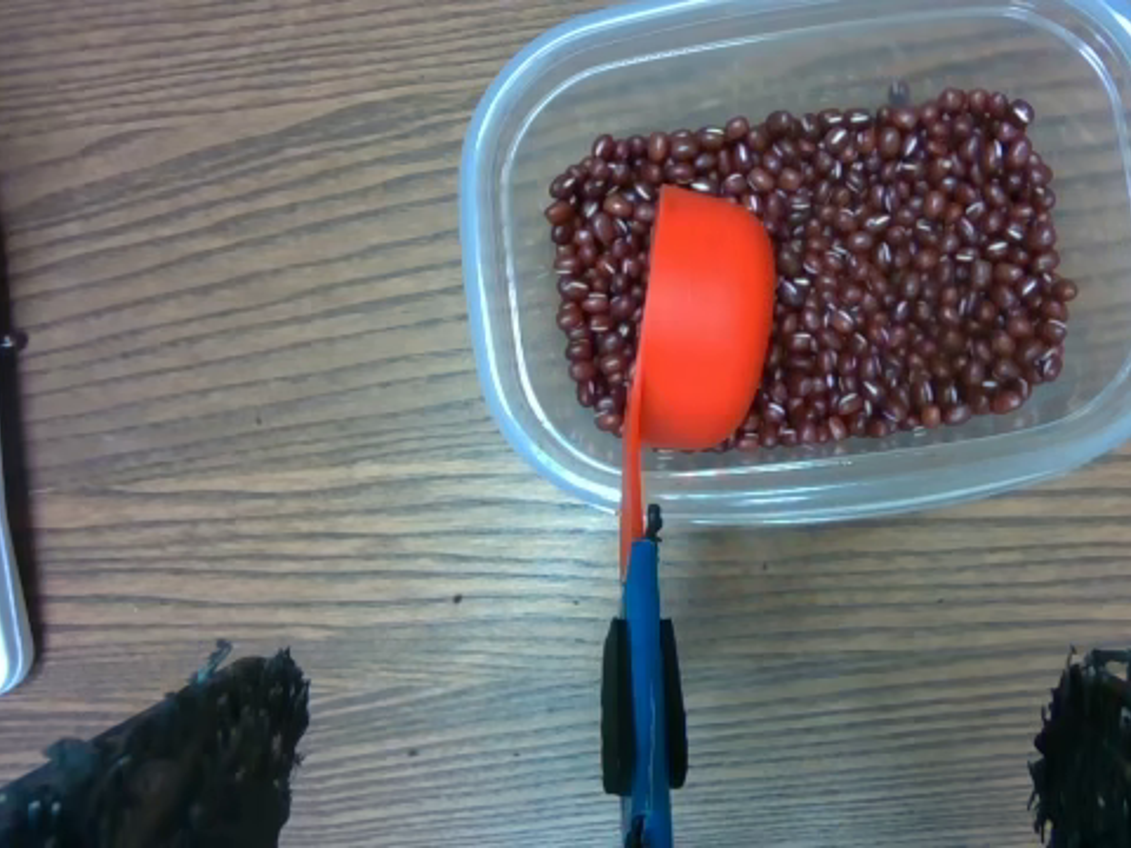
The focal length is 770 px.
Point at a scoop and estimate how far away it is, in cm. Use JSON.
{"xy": [712, 281], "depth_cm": 16.3}
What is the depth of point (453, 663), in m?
0.243
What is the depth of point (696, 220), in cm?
16.7
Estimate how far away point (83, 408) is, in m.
0.255
